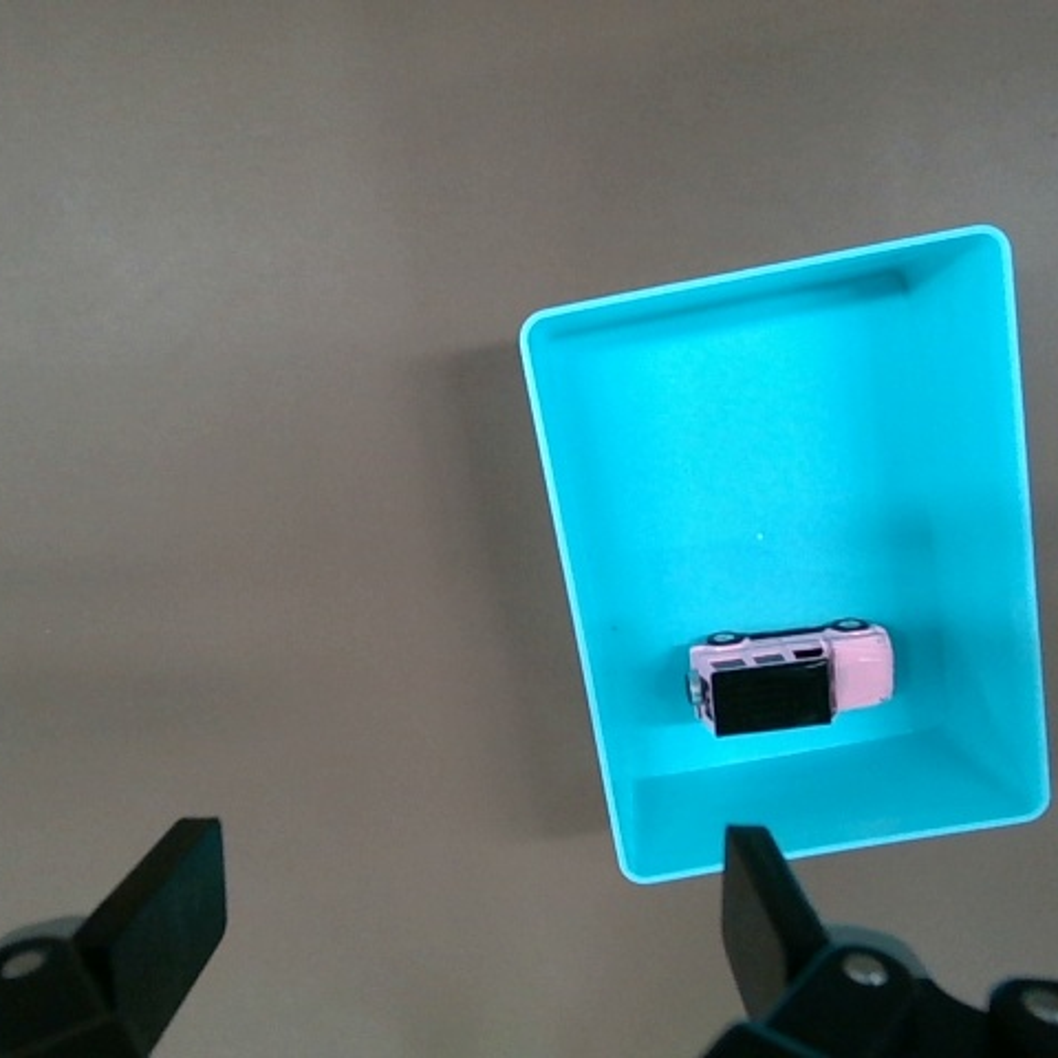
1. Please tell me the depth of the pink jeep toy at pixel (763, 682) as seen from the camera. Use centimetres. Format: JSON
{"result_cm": 49.5}
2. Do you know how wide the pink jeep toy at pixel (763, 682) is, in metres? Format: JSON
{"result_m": 0.058}
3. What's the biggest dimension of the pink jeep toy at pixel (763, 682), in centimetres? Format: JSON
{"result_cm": 12.3}
